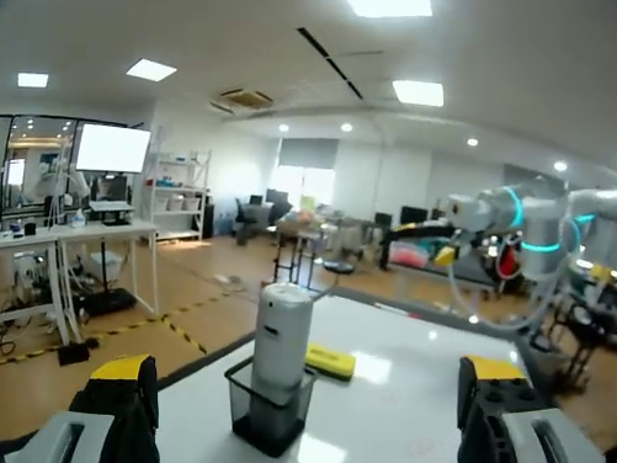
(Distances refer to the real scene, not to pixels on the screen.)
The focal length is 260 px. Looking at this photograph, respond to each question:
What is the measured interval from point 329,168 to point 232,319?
13.367 feet

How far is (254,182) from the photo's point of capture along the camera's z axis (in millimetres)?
6100

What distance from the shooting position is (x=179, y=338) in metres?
1.60

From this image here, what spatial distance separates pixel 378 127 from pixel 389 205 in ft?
5.10

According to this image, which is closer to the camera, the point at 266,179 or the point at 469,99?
the point at 469,99

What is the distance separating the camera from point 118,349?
125.6 cm

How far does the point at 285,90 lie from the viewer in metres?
3.48

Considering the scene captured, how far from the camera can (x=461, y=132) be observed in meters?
3.41

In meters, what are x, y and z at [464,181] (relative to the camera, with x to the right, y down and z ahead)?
(3.002, -1.006, 4.330)

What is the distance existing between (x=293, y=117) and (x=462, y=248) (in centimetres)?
452.1

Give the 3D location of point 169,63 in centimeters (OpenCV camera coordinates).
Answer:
(-176.9, -218.5, 247.7)

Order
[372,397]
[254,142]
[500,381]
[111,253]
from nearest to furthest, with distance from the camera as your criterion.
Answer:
[500,381]
[372,397]
[111,253]
[254,142]

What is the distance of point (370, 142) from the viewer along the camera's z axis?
503.3cm

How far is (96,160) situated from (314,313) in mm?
1965

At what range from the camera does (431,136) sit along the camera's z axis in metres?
4.00

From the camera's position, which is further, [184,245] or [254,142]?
[254,142]

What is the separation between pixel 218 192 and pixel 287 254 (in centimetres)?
227.2

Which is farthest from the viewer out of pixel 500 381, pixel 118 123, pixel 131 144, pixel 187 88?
pixel 118 123

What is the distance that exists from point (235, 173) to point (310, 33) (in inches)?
160.42

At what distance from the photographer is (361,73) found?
103.97 inches

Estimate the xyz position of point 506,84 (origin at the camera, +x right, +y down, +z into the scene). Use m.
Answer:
(2.059, -1.597, 1.812)

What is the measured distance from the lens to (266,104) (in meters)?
4.12

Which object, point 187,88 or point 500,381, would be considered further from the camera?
point 187,88
